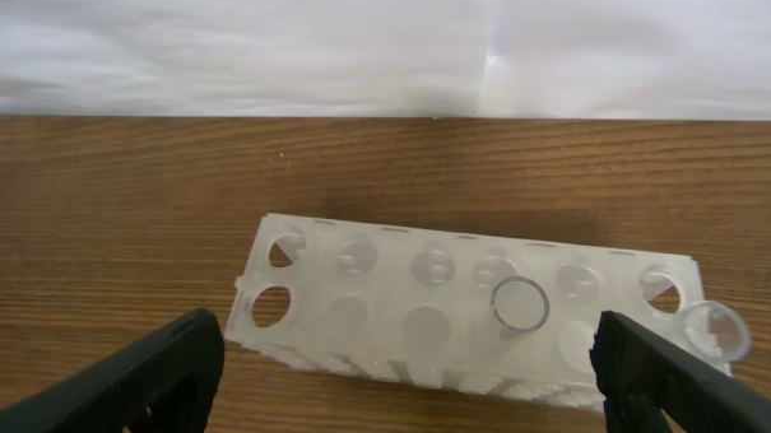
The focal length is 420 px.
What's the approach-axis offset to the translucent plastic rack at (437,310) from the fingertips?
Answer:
Looks like 1.8 in.
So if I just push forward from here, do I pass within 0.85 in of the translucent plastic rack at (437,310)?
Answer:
No.
